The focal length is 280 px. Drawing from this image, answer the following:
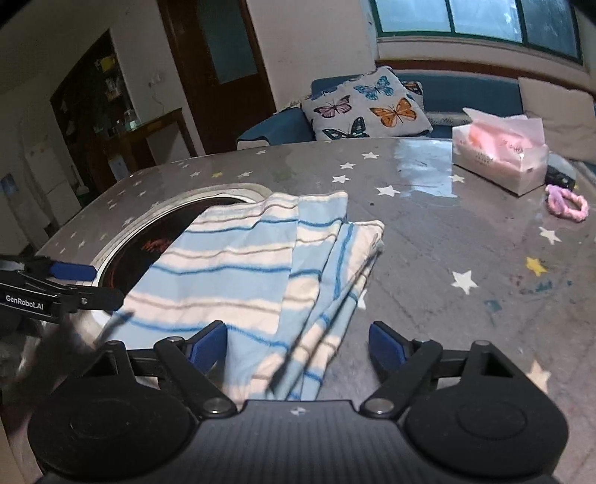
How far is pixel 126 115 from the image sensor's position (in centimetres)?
212.6

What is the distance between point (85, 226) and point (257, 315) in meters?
0.597

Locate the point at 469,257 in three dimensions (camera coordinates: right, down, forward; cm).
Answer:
(14.2, 0.0, 19.8)

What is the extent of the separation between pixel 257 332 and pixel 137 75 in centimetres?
311.6

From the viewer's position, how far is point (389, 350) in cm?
10.6

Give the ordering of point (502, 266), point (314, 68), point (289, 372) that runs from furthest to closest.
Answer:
point (314, 68), point (502, 266), point (289, 372)

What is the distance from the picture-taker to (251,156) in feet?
1.750

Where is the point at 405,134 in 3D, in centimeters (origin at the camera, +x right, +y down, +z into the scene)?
(54.6, -62.3, 123.2)

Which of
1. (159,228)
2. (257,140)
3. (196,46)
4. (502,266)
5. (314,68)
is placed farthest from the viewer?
(196,46)

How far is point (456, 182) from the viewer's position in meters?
0.292

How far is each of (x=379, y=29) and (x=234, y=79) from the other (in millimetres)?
1381

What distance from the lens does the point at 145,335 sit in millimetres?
196

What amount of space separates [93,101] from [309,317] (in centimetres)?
436.8

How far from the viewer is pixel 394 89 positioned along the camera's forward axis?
123.2 cm

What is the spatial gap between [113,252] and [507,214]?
0.529 meters

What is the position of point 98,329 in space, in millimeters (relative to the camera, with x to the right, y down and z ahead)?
(-207, 75, 226)

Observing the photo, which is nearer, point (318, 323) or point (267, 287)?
point (318, 323)

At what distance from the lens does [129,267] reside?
31.8cm

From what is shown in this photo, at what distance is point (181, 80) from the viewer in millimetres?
1954

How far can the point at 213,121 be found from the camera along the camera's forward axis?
2.338 metres

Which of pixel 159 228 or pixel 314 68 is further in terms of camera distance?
pixel 314 68

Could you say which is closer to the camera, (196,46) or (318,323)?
(318,323)

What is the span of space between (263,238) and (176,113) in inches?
100.94
